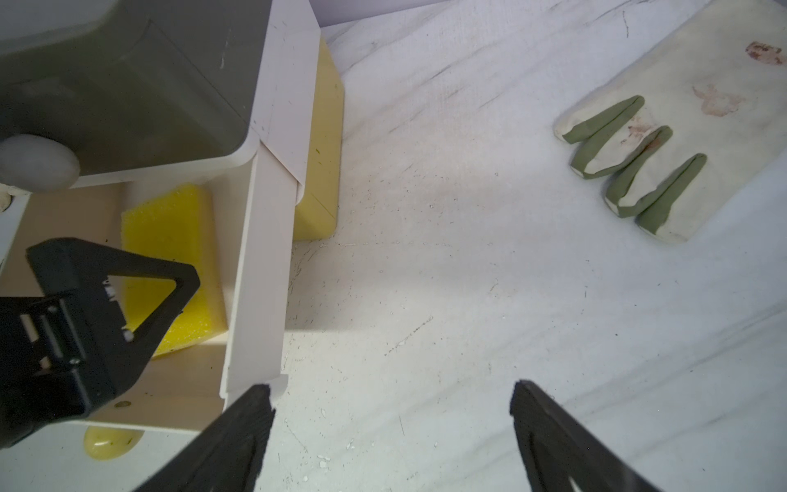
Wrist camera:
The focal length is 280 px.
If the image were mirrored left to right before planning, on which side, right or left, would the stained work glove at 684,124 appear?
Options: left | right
left
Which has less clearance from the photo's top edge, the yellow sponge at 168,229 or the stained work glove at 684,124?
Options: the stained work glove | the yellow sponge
the stained work glove
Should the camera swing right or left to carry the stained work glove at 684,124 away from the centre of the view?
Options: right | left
left
